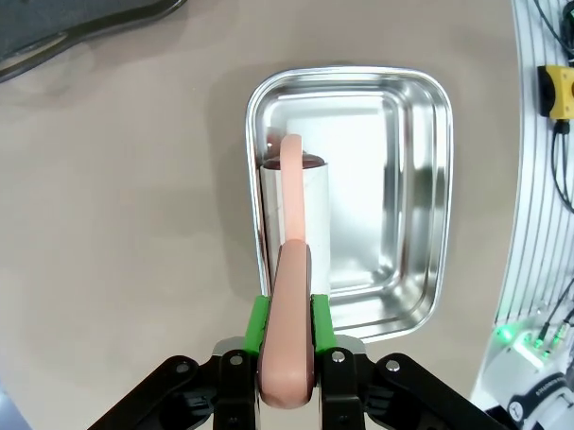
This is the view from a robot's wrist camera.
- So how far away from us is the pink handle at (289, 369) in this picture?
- 4.0 inches
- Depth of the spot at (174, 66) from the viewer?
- 8.6 inches
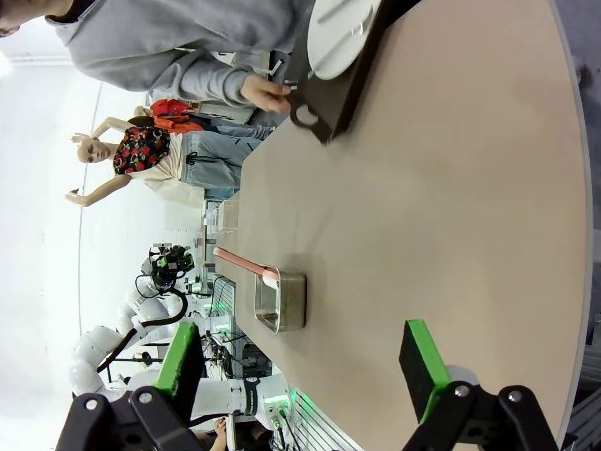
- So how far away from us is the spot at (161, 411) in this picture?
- 3.3 inches
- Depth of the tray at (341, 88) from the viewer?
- 21.8 inches
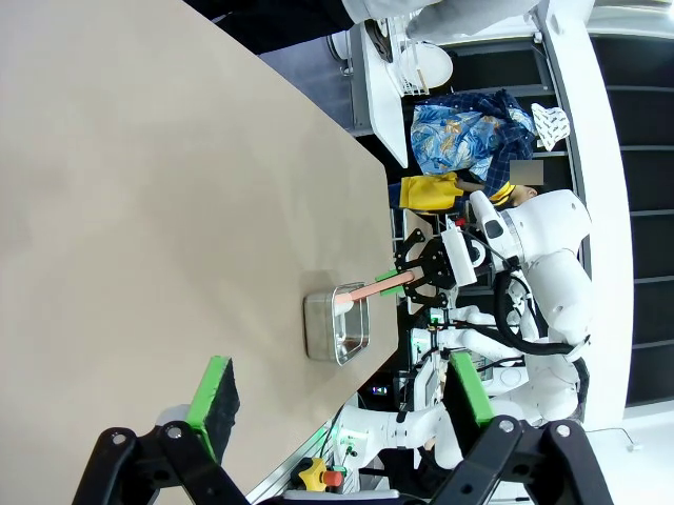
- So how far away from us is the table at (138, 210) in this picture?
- 12.1 inches
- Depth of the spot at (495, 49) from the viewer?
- 174.5 inches
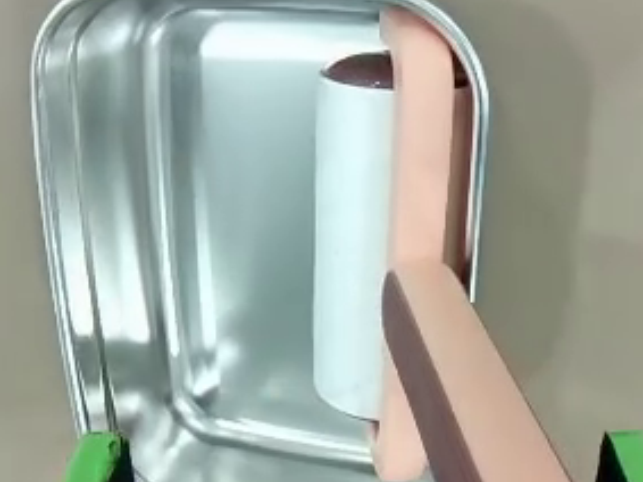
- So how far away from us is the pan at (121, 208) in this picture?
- 10.8 inches
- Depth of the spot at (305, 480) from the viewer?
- 11.5 inches
